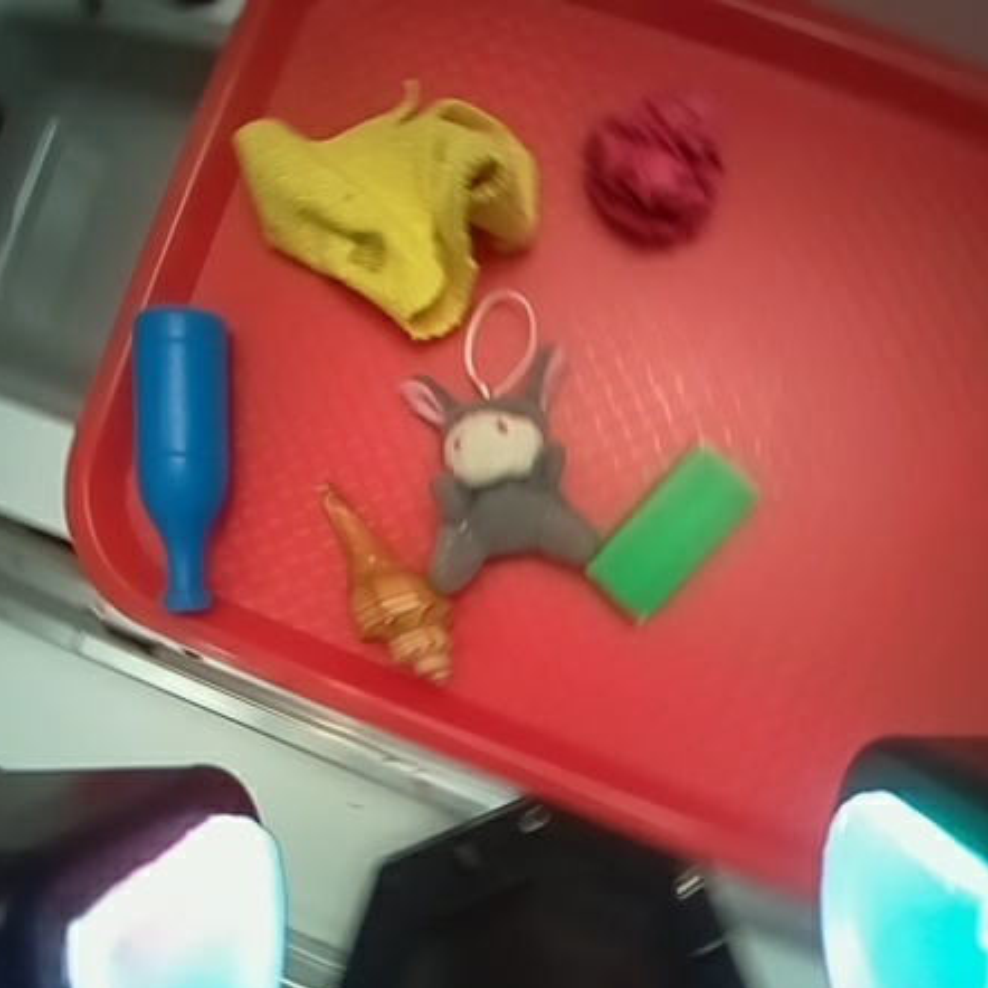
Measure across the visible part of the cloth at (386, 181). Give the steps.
Real size ≈ 7.6 cm
Opposite edges: (324, 276), (442, 99)
Apparent size = √((442 - 324)² + (276 - 99)²) = 213 px
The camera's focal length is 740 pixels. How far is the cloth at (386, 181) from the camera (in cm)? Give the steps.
Depth = focal length × real size / apparent size = 740 × 7.6 / 213 = 26.4 cm
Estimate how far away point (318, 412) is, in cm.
28.5
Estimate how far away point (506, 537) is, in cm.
25.7
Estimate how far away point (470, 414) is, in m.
0.251
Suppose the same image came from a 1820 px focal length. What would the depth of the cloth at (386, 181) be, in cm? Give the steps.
Depth = focal length × real size / apparent size = 1820 × 7.6 / 213 = 64.9 cm
